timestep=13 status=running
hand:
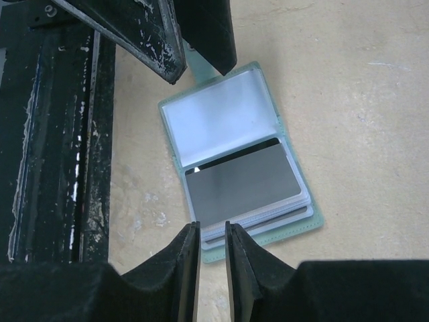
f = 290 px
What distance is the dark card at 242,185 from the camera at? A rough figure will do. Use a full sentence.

The dark card at 242,185 appears at a camera distance of 9 inches.

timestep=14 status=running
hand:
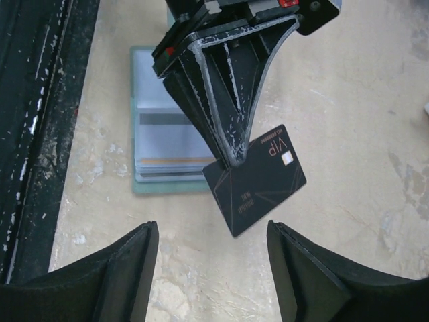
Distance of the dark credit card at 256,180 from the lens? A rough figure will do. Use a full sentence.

Seen from the camera, the dark credit card at 256,180 lies at a depth of 8 inches.

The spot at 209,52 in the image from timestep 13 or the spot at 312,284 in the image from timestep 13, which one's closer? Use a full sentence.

Of the spot at 312,284 in the image from timestep 13 and the spot at 209,52 in the image from timestep 13, nearest the camera position is the spot at 312,284 in the image from timestep 13.

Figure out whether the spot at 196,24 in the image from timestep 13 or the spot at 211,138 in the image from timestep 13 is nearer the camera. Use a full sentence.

Between the spot at 211,138 in the image from timestep 13 and the spot at 196,24 in the image from timestep 13, the one more in the foreground is the spot at 196,24 in the image from timestep 13.

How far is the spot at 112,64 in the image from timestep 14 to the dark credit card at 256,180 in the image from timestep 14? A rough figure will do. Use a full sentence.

Taking depth into account, the spot at 112,64 in the image from timestep 14 and the dark credit card at 256,180 in the image from timestep 14 are 8 inches apart.

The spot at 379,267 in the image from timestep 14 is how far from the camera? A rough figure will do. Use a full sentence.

The z-distance from the camera to the spot at 379,267 in the image from timestep 14 is 13 inches.

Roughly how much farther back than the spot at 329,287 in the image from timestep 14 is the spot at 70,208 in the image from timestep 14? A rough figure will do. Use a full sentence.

Relative to the camera, the spot at 70,208 in the image from timestep 14 is deeper than the spot at 329,287 in the image from timestep 14 by 8 inches.

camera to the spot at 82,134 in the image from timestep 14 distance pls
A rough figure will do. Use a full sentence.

Looking through the camera, the spot at 82,134 in the image from timestep 14 is about 12 inches away.

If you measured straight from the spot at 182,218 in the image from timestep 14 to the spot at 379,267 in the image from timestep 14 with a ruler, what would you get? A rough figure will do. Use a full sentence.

The direct distance between the spot at 182,218 in the image from timestep 14 and the spot at 379,267 in the image from timestep 14 works out to 9 inches.

